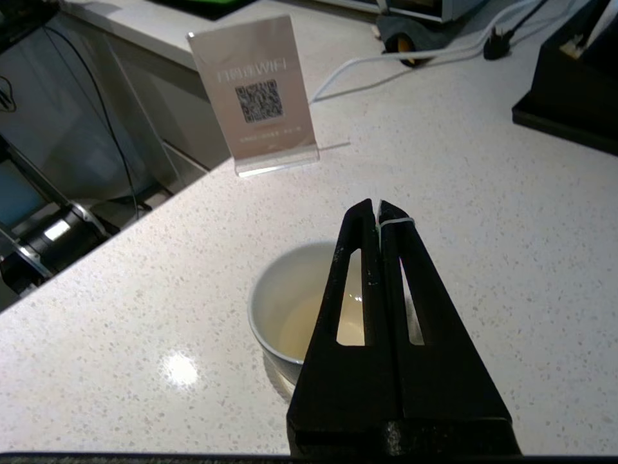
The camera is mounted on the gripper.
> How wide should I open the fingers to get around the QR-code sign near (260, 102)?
The true width of the QR-code sign near (260, 102) is 0.040 metres.
